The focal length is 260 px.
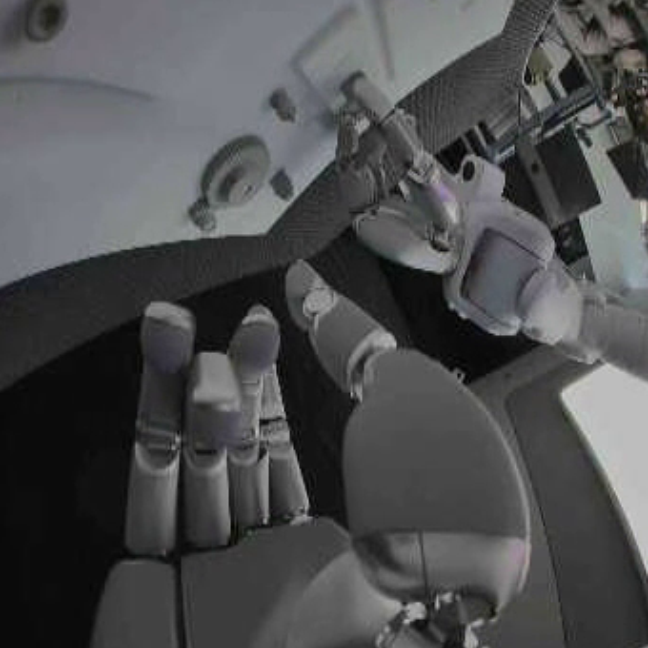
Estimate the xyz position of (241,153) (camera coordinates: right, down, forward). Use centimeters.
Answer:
(-5.9, -10.2, 17.1)

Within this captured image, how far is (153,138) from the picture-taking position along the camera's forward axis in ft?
0.382

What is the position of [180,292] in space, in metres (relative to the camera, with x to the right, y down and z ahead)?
(-0.201, -0.041, 0.329)

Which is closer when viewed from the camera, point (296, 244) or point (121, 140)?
point (121, 140)

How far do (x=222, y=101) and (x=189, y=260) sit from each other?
0.598 feet

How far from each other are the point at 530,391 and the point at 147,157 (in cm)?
262.5

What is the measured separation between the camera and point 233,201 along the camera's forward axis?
197 millimetres

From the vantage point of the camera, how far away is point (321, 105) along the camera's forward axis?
0.653ft

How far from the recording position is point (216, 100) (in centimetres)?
12.8

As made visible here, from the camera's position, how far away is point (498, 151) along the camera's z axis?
930 millimetres

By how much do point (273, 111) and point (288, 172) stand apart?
0.325 feet

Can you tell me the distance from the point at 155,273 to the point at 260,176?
5.56 inches

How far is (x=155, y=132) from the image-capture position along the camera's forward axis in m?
0.114

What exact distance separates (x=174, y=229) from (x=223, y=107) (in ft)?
0.344

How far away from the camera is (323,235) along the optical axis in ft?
2.172

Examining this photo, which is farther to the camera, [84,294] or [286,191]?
[286,191]

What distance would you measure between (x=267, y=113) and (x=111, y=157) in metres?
0.111

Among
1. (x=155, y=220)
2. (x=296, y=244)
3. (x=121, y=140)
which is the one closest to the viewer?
(x=121, y=140)

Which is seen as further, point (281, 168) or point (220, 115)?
point (281, 168)

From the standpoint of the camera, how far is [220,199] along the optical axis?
19.4cm

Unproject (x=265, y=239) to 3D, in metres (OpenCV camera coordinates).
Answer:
(-0.093, -0.113, 0.411)

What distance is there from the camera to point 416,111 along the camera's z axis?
321 millimetres

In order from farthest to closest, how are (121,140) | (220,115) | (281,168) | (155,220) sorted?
(281,168)
(155,220)
(220,115)
(121,140)
